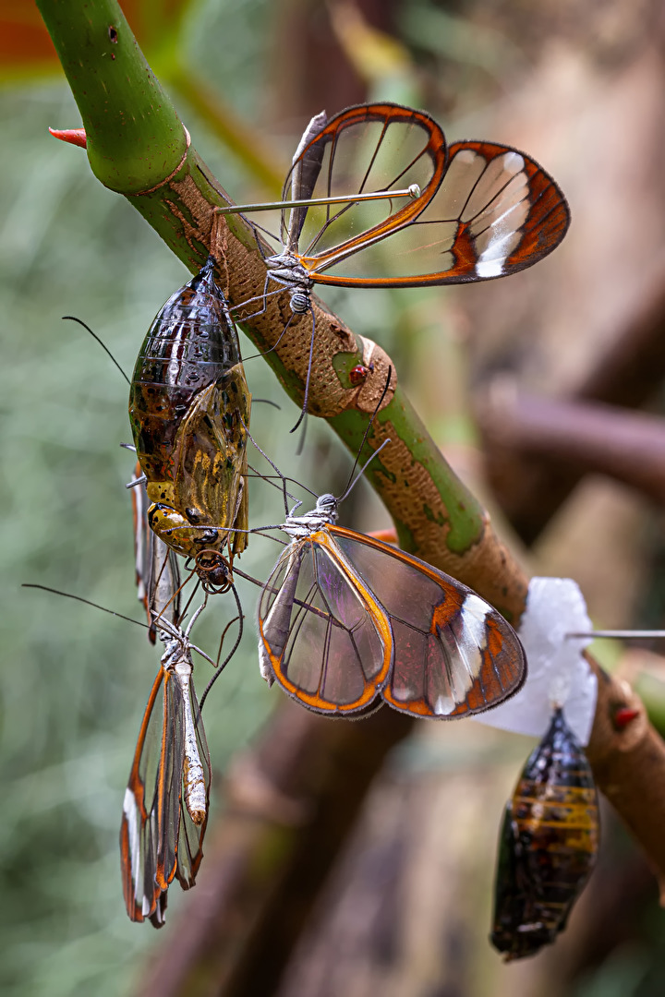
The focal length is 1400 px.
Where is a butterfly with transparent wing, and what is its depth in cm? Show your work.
Location: (167, 740)
Endpoints: (139, 470), (160, 924)
Span in the image = √((160 − 139)² + (924 − 470)²) = 454 px
Actual span ≈ 3.1 cm
Distance = focal length × actual span / span in the image = 1400 × 3.1 / 454 = 9.6 cm
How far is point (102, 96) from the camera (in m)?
0.083
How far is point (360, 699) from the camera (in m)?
0.089
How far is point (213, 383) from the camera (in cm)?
8.6
